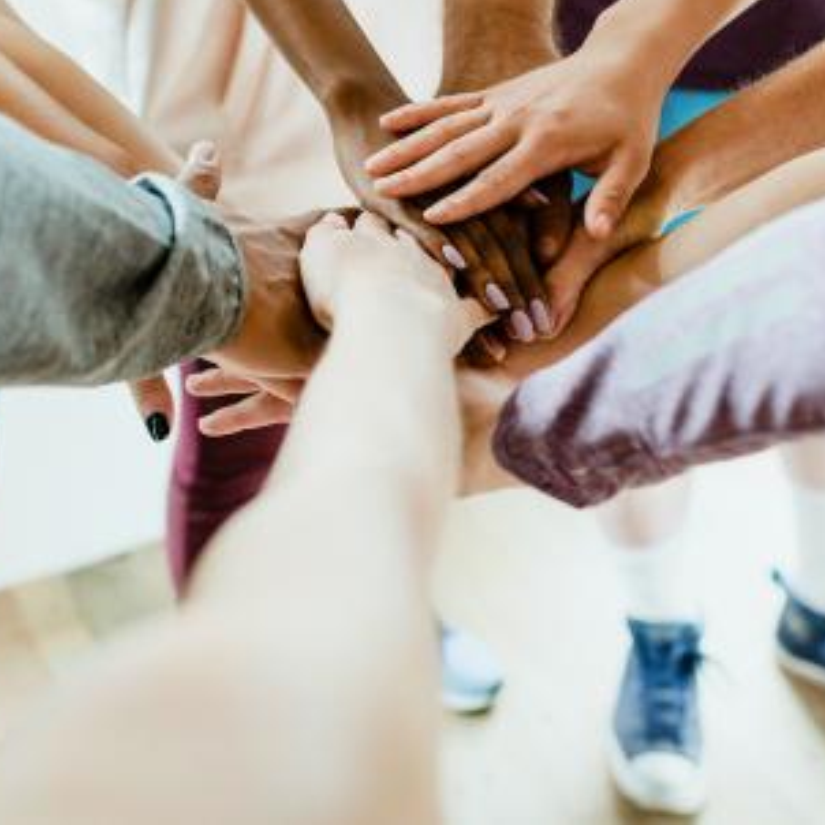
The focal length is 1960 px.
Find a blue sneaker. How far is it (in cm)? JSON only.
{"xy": [659, 722], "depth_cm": 213.9}
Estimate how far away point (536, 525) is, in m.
2.56
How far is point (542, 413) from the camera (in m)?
1.46
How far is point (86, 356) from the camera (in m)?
1.40
